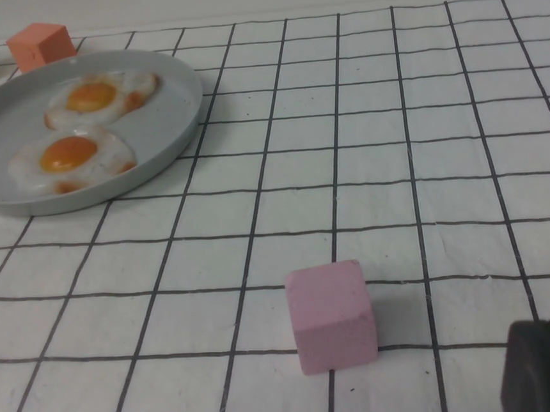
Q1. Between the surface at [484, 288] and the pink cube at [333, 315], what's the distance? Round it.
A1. roughly 4 inches

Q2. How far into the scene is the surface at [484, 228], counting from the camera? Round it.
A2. The depth is 12 inches.

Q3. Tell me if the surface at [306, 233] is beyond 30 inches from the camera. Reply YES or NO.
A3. NO.

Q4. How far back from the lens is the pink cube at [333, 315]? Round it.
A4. Looks like 9 inches.

